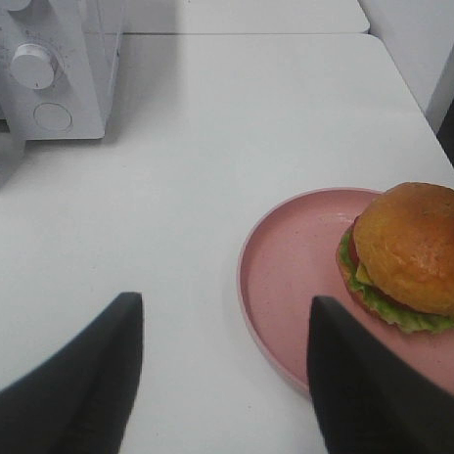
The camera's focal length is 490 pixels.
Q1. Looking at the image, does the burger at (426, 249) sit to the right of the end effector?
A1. yes

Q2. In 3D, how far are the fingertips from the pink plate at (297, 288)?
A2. 28.8 centimeters

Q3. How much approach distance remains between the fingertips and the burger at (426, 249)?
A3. 19.4 centimeters

